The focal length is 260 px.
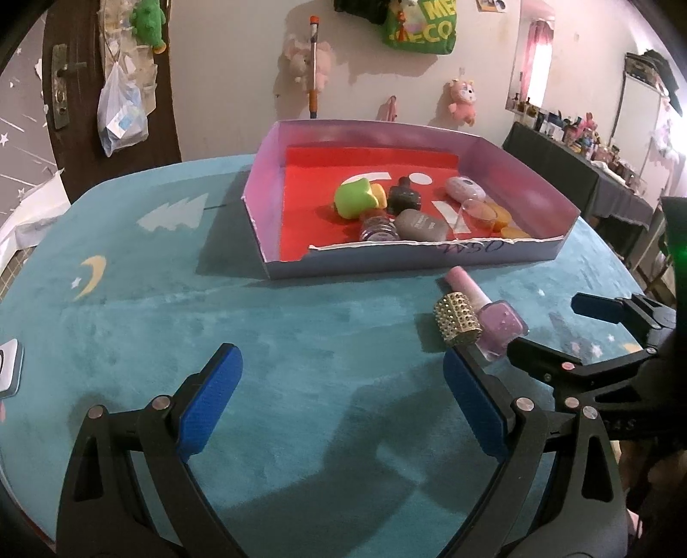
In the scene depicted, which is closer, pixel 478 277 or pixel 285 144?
pixel 478 277

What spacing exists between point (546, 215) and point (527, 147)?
4.227 feet

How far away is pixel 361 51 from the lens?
2.852 ft

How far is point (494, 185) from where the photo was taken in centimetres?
33.0

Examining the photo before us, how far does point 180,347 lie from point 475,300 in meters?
0.200

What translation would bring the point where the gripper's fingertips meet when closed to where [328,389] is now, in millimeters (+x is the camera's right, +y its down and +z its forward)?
(-7, 29, 6)

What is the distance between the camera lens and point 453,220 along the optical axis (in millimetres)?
267

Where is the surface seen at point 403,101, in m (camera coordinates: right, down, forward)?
(0.301, -0.834, 1.065)

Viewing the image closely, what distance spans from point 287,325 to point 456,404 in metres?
0.116

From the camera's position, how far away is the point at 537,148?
3.255 feet

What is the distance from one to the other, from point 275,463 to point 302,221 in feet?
0.656

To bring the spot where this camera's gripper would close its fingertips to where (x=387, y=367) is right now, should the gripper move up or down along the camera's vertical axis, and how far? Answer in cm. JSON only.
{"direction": "down", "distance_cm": 2.0}

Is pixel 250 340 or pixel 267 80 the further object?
pixel 267 80

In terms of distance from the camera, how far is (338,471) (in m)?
0.104

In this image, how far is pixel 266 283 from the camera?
0.620 ft

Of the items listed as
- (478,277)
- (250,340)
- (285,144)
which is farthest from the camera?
(285,144)

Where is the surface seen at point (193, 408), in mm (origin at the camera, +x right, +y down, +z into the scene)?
(-47, 43, 67)

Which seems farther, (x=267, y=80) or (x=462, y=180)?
(x=267, y=80)

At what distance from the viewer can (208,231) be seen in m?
0.231

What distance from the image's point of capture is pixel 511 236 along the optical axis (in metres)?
0.222

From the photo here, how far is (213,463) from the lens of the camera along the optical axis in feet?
0.322

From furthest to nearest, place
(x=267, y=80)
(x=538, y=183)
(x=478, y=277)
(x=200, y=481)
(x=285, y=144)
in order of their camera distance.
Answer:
(x=267, y=80) → (x=285, y=144) → (x=538, y=183) → (x=478, y=277) → (x=200, y=481)

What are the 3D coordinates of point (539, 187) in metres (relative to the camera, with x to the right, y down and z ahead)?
(0.243, -0.106, 0.244)

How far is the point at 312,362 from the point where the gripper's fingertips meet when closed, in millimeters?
29

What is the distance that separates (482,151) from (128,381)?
0.496m

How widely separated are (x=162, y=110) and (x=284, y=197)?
113.3 cm

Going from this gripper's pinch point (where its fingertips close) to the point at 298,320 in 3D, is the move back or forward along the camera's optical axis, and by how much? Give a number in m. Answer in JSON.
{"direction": "forward", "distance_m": 0.038}
